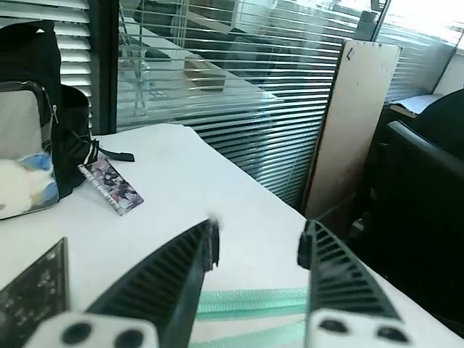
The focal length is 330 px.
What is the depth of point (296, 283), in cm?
45.3
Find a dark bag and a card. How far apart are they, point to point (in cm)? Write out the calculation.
Dark bag: pixel (43, 109), depth ≈ 39.9 cm
Card: pixel (110, 188), depth ≈ 49.4 cm
Difference in the image plane ≈ 10.9 cm
Depth difference = 49.4 − 39.9 = 9.5 cm
Total distance = √(difference in the image plane² + depth difference²) = √(10.9² + 9.5²) = 14.5 cm
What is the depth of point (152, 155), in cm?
64.9
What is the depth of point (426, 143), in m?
0.524
